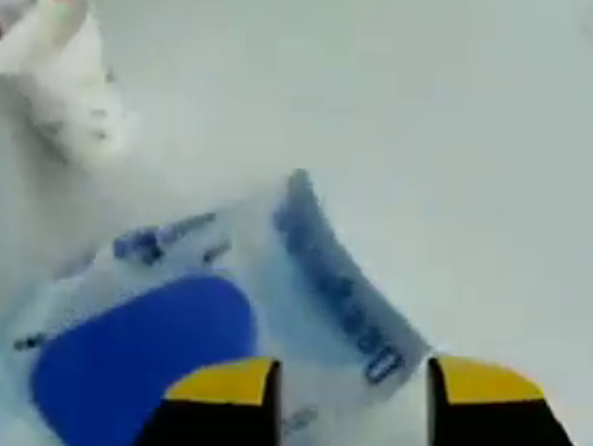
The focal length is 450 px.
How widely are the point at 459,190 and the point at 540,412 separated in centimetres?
13.8

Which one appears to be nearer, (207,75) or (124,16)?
(207,75)

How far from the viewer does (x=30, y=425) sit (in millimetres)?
167

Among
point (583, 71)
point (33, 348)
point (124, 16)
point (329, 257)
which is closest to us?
point (329, 257)

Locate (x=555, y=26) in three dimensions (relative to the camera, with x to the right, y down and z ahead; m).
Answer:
(0.179, -0.132, 0.254)

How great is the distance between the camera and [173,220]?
218mm

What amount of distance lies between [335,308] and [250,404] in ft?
0.262

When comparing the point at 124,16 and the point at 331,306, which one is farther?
the point at 124,16

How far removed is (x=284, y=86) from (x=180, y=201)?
0.307 feet

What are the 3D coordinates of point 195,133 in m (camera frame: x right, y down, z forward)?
(-0.058, -0.050, 0.250)

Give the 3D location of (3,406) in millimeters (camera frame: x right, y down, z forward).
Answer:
(-140, 92, 170)

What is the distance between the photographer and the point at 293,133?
238 millimetres

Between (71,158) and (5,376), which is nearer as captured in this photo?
(5,376)

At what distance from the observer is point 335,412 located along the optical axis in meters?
0.145

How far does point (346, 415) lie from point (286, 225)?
8.2 cm

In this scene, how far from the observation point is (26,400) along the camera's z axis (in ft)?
0.562

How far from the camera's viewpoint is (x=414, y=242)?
192 mm

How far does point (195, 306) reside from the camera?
7.10 inches

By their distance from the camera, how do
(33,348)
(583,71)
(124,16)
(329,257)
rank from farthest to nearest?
(124,16) → (583,71) → (33,348) → (329,257)

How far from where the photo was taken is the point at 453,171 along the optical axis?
20.7 centimetres

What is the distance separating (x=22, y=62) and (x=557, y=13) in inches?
13.90

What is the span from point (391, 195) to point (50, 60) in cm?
17.6

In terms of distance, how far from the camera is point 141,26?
0.331m
